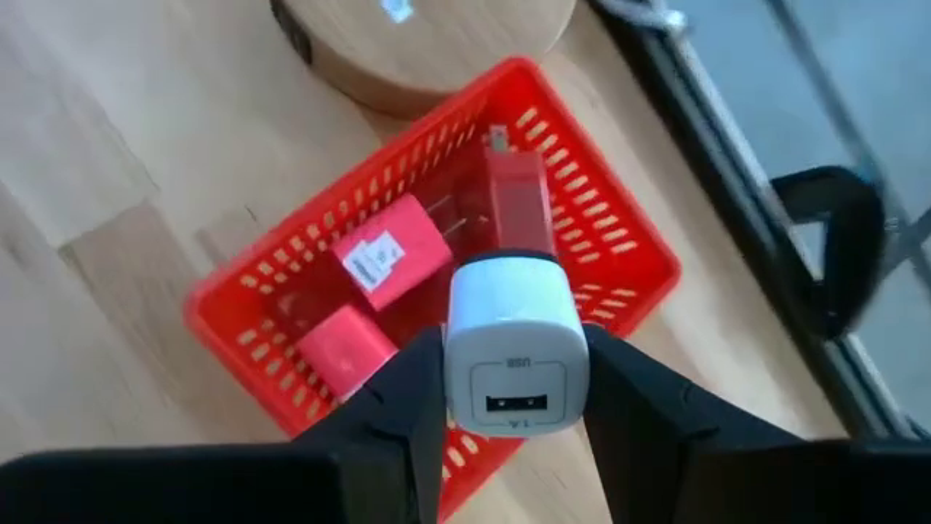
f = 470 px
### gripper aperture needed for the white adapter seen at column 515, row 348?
About 1.1 inches, judging by the image.

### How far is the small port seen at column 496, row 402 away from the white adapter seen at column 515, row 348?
It's about 0.5 inches.

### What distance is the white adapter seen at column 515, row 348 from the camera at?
Approximately 3.6 inches.

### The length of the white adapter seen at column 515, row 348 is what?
1.6 inches.

